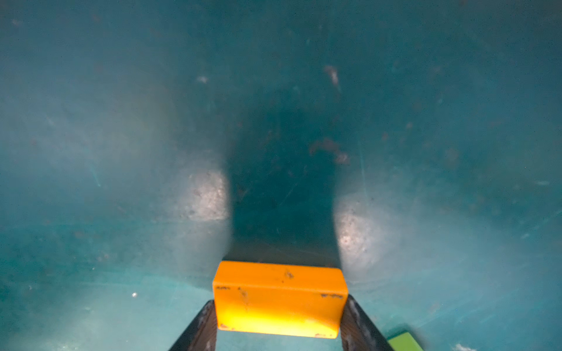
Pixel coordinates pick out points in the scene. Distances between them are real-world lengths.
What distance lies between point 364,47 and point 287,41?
24 mm

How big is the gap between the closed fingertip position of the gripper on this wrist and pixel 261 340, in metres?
0.044

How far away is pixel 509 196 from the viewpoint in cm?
7.9

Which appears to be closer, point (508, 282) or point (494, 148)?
point (494, 148)

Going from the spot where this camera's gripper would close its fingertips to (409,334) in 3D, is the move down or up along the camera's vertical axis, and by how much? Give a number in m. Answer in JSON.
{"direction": "down", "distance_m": 0.025}

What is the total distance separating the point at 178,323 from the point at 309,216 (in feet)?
0.329

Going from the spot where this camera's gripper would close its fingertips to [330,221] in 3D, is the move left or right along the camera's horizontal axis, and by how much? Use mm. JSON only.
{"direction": "right", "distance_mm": 24}

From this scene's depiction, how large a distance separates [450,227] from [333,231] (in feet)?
0.164

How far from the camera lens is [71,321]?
0.119 m

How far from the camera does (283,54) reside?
0.063m

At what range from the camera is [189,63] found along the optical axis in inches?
2.54

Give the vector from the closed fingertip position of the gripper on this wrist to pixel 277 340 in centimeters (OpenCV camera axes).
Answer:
(0.1, 3.3, 2.6)

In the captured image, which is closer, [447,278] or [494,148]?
[494,148]

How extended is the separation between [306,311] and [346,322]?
0.055ft

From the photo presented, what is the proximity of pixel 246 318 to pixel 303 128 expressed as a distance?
80 mm

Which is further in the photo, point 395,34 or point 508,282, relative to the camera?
point 508,282

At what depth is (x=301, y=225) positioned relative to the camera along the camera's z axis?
88 millimetres

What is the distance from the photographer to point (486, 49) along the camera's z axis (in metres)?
0.061

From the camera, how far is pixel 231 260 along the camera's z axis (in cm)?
9.6

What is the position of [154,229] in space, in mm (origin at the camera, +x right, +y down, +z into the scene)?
(-57, 16, 91)

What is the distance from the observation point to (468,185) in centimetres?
7.8

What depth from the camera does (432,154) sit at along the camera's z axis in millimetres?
74

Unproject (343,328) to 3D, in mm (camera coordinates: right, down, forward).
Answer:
(29, 54, 85)

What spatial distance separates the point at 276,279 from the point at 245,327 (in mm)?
28

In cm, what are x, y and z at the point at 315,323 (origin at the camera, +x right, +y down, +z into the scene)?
(1.7, 5.5, 8.9)
